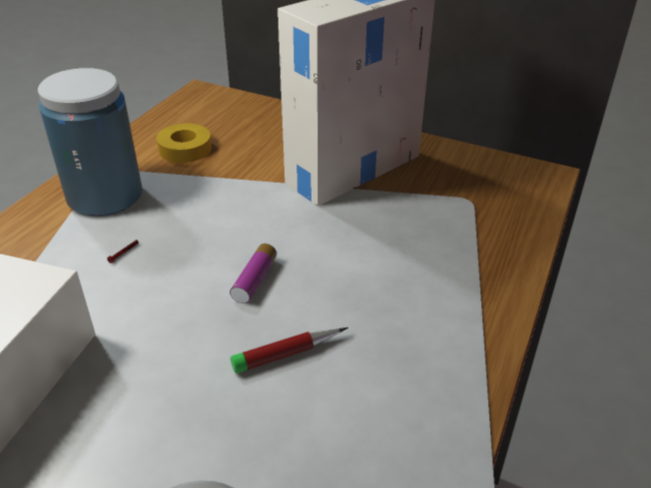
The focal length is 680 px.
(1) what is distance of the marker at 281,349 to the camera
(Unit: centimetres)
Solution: around 59.6 centimeters
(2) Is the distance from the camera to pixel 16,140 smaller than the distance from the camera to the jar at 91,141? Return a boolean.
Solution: false
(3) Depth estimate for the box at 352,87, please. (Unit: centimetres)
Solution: around 72.7 centimeters
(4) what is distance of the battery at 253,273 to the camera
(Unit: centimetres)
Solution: around 66.4 centimeters
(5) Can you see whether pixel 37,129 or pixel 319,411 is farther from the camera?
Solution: pixel 37,129
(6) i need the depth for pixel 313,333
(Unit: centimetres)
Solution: around 60.9 centimeters
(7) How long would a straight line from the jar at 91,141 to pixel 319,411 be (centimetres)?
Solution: around 36.5 centimeters
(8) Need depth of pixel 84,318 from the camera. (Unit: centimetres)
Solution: around 60.6 centimeters
